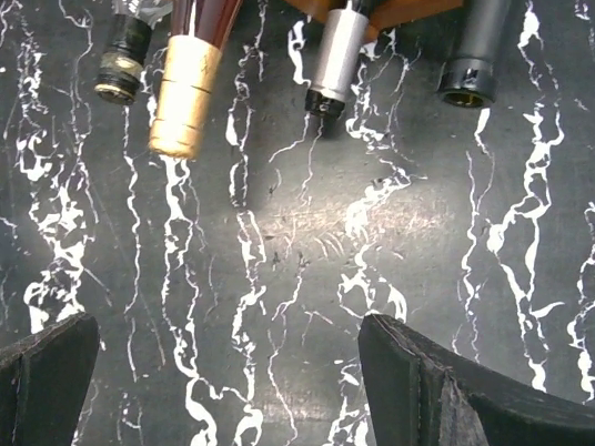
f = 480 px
Does the hand's line of travel pass the dark wine bottle at x=345, y=24 at a distance of 4.7 cm or less?
No

If I'm looking through this camera, how far away is the dark wine bottle at x=345, y=24, in centimetres? Reply in plain English.
About 32.2 cm from the camera.

Is the gripper lined up with the black cap at x=323, y=107 to within 5 cm?
No

Determine if the end effector, advanced 34 cm along its pointing direction, would still be short of the black cap at x=323, y=107.
No

